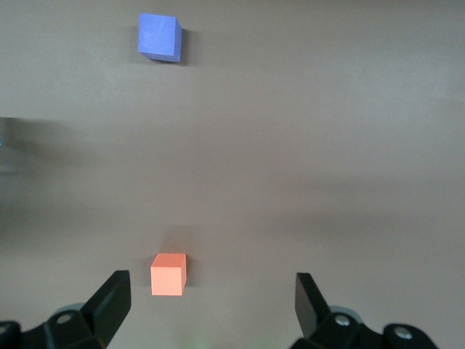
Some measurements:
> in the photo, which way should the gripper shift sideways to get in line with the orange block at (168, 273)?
left
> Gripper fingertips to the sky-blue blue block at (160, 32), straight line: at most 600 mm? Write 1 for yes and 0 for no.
1
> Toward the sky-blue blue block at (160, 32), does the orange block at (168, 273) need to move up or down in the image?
up
